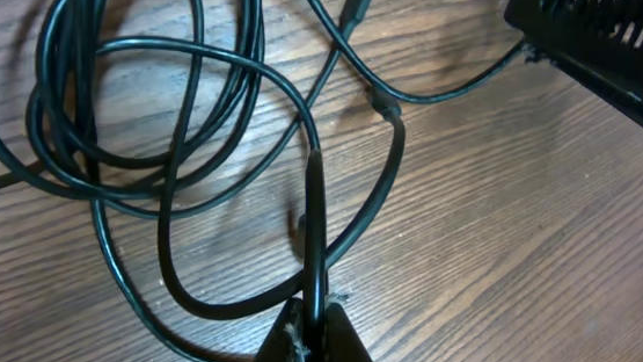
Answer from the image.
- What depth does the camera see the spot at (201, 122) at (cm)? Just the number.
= 17.3
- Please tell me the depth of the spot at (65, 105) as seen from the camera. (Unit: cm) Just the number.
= 15.2
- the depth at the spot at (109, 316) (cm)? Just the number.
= 16.6
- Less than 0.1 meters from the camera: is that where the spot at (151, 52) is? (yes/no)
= No.
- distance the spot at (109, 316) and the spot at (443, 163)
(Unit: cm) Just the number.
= 19.1
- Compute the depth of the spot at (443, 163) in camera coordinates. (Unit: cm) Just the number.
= 22.4
